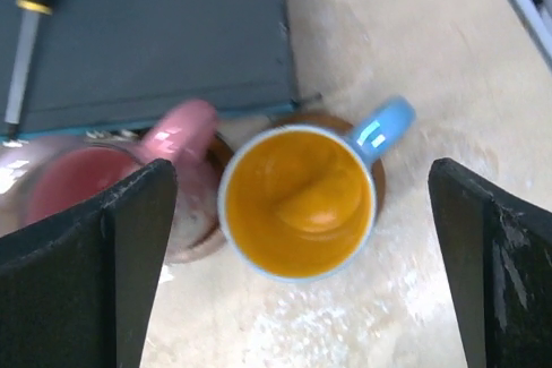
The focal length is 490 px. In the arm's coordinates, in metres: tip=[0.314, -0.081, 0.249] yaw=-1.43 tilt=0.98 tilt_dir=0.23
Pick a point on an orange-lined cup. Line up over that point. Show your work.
Orange-lined cup: at (296, 188)
Where the gripper would land: (343, 160)
Offset right in the picture ≈ -0.035 m
Offset up in the picture ≈ -0.020 m
Picture right, in the arm's axes = (cos(yaw), sin(yaw)) = (cos(-1.43), sin(-1.43)) = (0.140, -0.990)
Picture up, in the arm's axes = (-sin(yaw), cos(yaw)) = (0.990, 0.140)
Move = offset right * picture right + offset up * picture up = -0.035 * (0.140, -0.990) + (-0.020) * (0.990, 0.140) = (-0.025, 0.032) m
New position = tip + move = (0.314, -0.081) + (-0.025, 0.032) = (0.289, -0.049) m
Length of the move = sqrt((-0.025)^2 + 0.032^2) = 0.041 m
Already lined up (within 0.02 m)? 0.041 >= 0.02, so no
